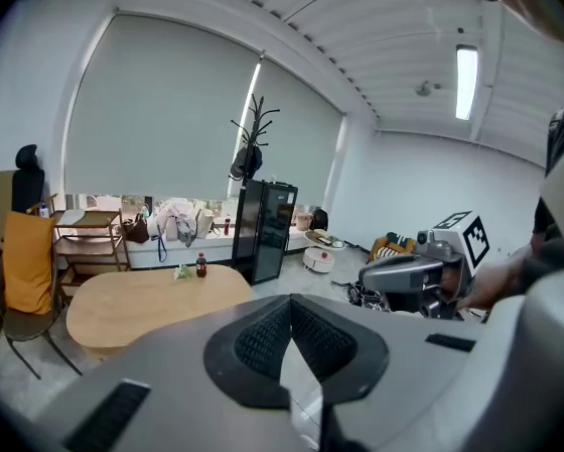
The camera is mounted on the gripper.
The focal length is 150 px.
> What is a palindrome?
A palindrome is a word or phrase that reads the same forwards and backwards, such as "level".
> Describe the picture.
A wide-angle view from a gripper shows a bright room with large covered windows, a wooden table, a coat rack, a dark cabinet, and a hand near a device bearing a black-and-white marker.
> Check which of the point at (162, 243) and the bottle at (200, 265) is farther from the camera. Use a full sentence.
Depth comparison of the point at (162, 243) and the bottle at (200, 265): the farther is the point at (162, 243).
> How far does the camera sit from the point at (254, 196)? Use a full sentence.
Judging by eye, the point at (254, 196) is 1.31 meters from the camera.
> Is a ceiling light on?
Yes, it's lit.
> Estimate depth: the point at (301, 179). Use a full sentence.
The camera sees the point at (301, 179) at a depth of 2.17 meters.
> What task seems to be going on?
Someone seems to be holding or operating a handheld gripper device with a marker cube over a grey table.
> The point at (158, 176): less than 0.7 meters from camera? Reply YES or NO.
NO
